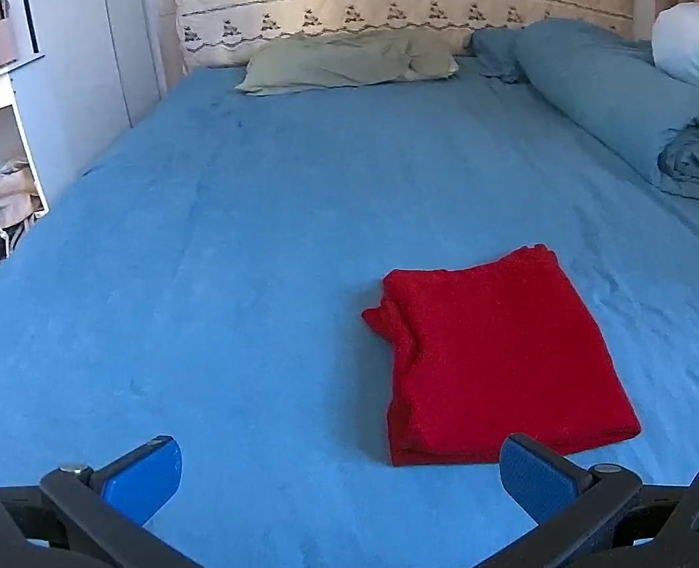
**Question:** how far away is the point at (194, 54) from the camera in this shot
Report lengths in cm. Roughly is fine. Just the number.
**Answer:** 172

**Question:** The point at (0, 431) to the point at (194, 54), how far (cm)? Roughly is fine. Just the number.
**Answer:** 170

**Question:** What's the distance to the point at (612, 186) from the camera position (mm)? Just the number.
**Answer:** 770

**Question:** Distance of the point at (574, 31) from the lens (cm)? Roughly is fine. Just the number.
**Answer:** 112

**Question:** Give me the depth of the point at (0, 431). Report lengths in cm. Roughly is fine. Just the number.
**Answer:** 41

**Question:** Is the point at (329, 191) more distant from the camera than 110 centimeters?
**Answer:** no

